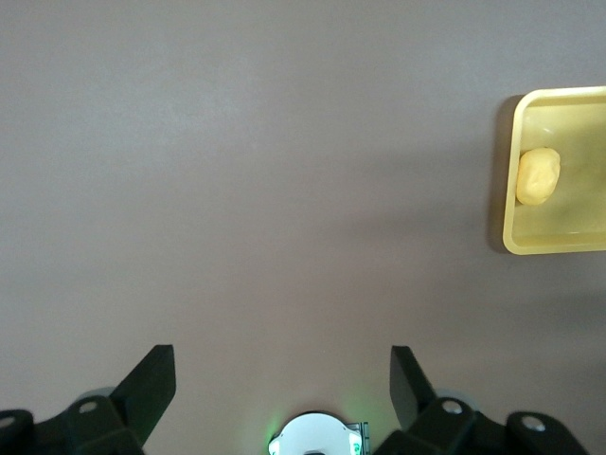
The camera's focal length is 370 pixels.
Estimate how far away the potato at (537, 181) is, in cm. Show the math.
True span ≈ 8.9 cm
Edges: (535, 205), (541, 148)
Span in the image = √((541 - 535)² + (205 - 148)²) = 57 px
Distance from the camera = focal length × true span / span in the image = 370 × 8.9 / 57 = 57.8 cm
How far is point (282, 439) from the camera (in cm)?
72.2
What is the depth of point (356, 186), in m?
0.609
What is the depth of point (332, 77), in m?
0.565
